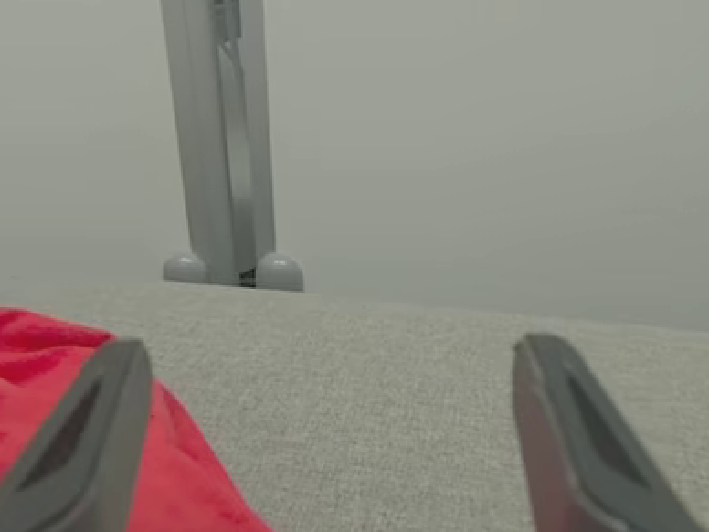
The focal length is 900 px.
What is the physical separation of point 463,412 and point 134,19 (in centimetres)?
45.3

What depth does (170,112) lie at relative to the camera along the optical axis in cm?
68.0

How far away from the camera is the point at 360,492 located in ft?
0.895

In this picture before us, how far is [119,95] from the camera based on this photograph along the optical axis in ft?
2.233

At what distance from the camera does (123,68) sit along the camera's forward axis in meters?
0.671

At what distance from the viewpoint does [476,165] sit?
0.658 metres

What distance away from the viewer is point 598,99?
62.1cm

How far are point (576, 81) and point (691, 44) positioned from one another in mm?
75

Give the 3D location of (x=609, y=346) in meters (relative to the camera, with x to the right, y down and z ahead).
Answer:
(0.103, 0.033, 0.371)

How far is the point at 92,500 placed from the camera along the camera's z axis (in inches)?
3.18

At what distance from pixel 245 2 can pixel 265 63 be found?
0.145 feet

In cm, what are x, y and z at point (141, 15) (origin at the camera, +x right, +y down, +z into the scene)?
(-15.5, -18.1, 65.0)

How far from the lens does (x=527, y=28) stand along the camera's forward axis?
610 mm

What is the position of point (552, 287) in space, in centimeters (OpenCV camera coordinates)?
(14.9, 1.7, 68.7)

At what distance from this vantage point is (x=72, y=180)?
0.721m
